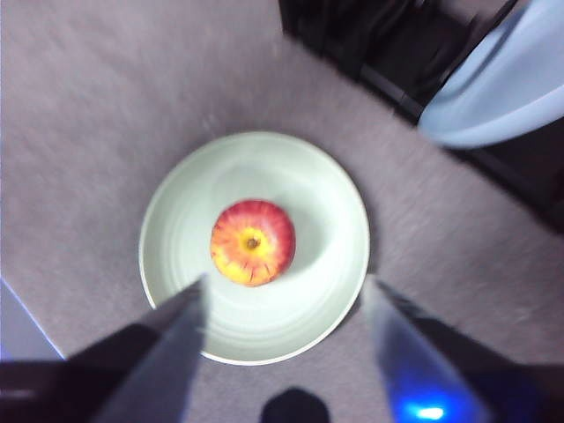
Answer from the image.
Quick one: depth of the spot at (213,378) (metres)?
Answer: approx. 0.338 m
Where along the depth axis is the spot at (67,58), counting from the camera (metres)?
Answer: approx. 0.431 m
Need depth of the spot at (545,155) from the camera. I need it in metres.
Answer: approx. 0.350 m
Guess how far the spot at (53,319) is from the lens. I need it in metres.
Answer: approx. 0.362 m
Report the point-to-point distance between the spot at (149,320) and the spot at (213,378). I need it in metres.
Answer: approx. 0.269 m
